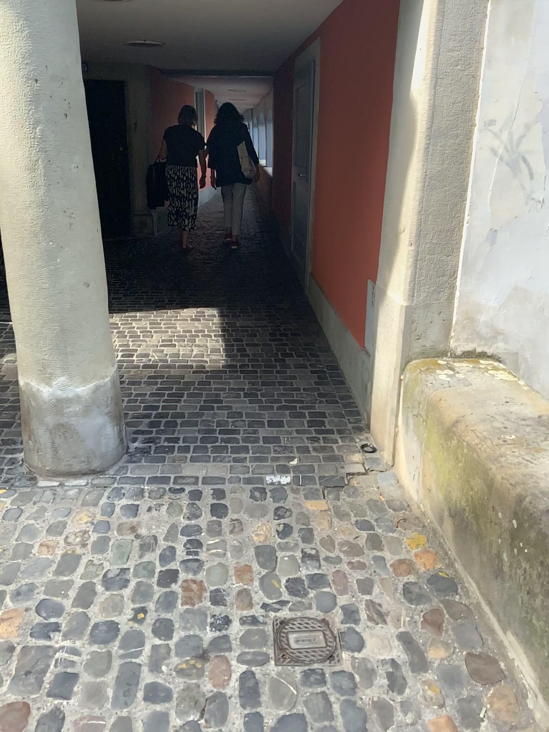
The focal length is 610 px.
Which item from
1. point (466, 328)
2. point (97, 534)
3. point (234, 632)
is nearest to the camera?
point (234, 632)

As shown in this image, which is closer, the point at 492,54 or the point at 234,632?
the point at 234,632

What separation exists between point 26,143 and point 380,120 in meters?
1.67

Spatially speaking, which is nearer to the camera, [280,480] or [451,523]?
[451,523]

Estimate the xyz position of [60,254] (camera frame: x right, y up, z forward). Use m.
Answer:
(-0.84, 0.41, 2.38)

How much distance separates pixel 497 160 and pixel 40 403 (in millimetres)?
2103

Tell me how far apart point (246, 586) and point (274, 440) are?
40.8 inches

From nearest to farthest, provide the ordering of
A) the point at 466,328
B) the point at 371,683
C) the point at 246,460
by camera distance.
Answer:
the point at 371,683
the point at 466,328
the point at 246,460

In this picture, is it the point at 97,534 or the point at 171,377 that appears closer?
the point at 97,534

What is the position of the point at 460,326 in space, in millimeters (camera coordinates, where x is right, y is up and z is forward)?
(804, 137, 2609)

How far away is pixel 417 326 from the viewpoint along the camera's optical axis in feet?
8.52

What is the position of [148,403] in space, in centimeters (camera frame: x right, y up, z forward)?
(-69, -25, 338)

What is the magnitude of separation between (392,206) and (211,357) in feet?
5.62

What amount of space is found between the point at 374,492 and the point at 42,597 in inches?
54.4

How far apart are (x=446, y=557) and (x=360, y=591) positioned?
0.35m

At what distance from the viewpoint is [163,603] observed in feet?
6.61

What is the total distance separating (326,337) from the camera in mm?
4426

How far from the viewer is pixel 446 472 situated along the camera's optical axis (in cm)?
218

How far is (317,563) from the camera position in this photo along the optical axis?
2.21 m

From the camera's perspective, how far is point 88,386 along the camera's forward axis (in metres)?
2.62

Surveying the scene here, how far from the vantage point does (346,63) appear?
381cm

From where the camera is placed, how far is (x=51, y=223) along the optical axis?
91.9 inches

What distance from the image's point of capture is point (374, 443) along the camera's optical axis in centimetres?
302
